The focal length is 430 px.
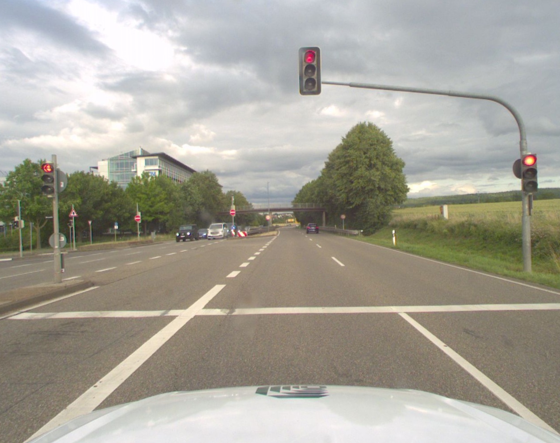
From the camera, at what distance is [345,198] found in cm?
4995

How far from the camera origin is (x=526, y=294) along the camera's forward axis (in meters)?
8.62

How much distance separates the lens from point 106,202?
6144cm

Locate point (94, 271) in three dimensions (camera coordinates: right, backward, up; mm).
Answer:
(-6911, -16295, -1832)

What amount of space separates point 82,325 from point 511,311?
6919mm

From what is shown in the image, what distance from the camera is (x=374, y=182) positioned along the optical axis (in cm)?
4770

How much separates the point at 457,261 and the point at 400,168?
37328mm

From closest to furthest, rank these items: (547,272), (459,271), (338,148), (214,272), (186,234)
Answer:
(547,272), (459,271), (214,272), (186,234), (338,148)

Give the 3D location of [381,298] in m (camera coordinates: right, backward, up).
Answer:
(2.03, -8.63, -1.52)

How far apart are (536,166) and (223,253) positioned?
15.3 metres

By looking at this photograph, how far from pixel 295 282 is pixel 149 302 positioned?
12.5 feet

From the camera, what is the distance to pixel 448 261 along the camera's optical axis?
1629cm

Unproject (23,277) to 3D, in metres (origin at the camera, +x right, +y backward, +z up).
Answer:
(-9.16, -15.67, -1.99)

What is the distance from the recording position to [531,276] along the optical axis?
1090cm

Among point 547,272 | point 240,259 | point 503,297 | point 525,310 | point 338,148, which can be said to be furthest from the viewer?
point 338,148

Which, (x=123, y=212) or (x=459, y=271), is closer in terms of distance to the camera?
(x=459, y=271)

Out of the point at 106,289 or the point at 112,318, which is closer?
the point at 112,318

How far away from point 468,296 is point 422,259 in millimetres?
8634

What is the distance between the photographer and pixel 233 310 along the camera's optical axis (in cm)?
774

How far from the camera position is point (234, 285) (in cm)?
1086

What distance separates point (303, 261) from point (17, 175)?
4788cm

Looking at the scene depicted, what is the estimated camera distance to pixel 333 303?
26.2 feet

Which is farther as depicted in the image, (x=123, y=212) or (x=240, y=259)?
(x=123, y=212)
